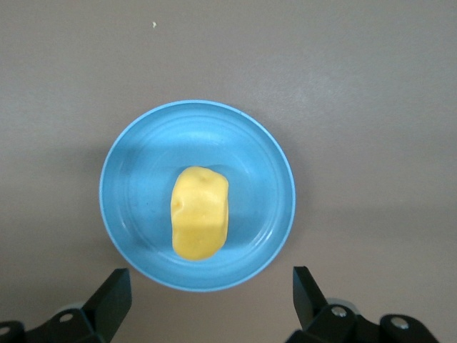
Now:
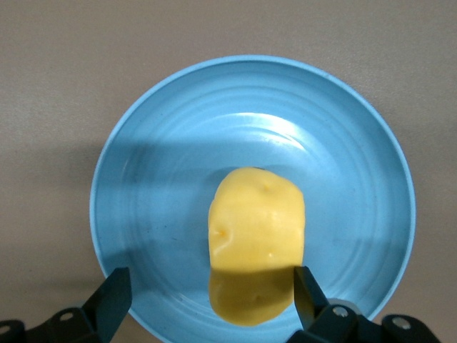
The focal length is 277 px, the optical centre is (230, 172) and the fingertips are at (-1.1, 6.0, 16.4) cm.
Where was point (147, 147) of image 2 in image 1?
[135, 152]
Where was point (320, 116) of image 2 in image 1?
[242, 134]
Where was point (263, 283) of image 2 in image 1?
[201, 233]
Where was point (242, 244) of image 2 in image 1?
[188, 210]
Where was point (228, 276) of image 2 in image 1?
[182, 229]
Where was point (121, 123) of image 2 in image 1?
[119, 138]
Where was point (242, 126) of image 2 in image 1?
[196, 140]
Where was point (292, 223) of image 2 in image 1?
[218, 198]
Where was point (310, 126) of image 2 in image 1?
[237, 140]
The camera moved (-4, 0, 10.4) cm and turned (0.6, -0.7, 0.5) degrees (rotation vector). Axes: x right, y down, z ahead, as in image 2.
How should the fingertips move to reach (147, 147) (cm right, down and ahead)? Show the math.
Match in image 1: (135, 152)
Lens distortion: small
With the camera's turn undone = (135, 152) rotated by (-0.6, 0.7, -0.5) degrees = (139, 156)
Disparity in y = 156 - 147 = 9 px, too small to triangulate
Estimated depth ~ 17.7 cm
Right of the camera = (x - centre x) * depth / focal length = (147 - 230) * 17.7 / 277 = -5.3 cm
Down from the camera = (y - centre y) * depth / focal length = (147 - 172) * 17.7 / 277 = -1.6 cm
From the fingertips = (right, down, depth) - fingertips = (-5.3, -1.6, 17.7) - (-1.1, 6.0, 16.4) = (-4.2, -7.6, 1.3) cm
Would closing now pinch that exact spot? no
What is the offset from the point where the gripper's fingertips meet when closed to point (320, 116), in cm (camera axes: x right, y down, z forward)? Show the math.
Match in image 1: (242, 134)
Lens distortion: small
With the camera's turn undone = (242, 134) rotated by (-0.6, 0.7, -0.5) degrees = (245, 137)
Disparity in x = 245 - 320 = -75 px
Pixels from centre = 245 - 230 = 15 px
Depth = (focal length * move right - pixels from centre * move ahead) / disparity = (277 * (-4) - 15 * 10.4) / (-75) = (-1108 - 156) / (-75) = -1264 / (-75) = 16.9 cm
Right of the camera = (x - centre x) * depth / focal length = (320 - 230) * 16.9 / 277 = 5.5 cm
Down from the camera = (y - centre y) * depth / focal length = (116 - 172) * 16.9 / 277 = -3.4 cm
From the fingertips = (right, down, depth) - fingertips = (5.5, -3.4, 16.9) - (-1.1, 6.0, 16.4) = (6.6, -9.4, 0.5) cm
Would closing now pinch that exact spot? no
